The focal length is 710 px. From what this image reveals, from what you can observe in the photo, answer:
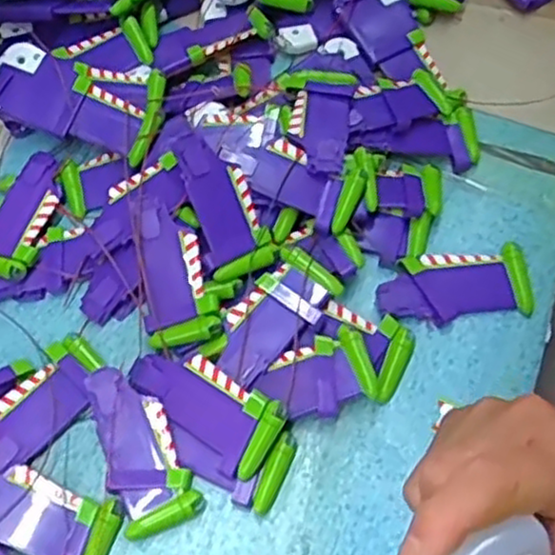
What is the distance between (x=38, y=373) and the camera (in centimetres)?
41.5

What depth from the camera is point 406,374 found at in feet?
1.412

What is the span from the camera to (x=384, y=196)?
46.1 cm

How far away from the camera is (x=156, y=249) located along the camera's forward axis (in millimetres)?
426

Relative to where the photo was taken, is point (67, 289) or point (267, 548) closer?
point (267, 548)

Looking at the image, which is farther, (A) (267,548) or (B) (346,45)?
(B) (346,45)

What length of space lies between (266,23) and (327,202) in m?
0.159

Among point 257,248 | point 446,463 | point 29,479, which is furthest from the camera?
point 257,248

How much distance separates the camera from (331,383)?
0.404 meters

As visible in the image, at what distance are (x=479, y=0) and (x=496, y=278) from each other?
0.237 meters

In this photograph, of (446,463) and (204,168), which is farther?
(204,168)

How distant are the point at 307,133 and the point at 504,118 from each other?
14.6 centimetres

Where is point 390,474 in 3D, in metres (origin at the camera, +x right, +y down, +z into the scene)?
(0.060, 0.104, 0.405)

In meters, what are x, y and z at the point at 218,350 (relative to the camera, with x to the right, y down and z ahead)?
(-0.034, 0.041, 0.417)

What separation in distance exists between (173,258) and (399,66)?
21.8 cm

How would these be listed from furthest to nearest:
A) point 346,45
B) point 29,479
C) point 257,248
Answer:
point 346,45 > point 257,248 > point 29,479

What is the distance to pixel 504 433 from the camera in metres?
0.276

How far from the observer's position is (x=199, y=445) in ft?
1.316

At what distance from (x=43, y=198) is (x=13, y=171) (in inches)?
2.09

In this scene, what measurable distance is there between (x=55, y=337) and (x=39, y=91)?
0.544 feet

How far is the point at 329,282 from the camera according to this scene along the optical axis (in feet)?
1.399

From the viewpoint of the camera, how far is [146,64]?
0.492 meters

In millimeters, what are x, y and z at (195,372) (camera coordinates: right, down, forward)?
(-46, 52, 407)
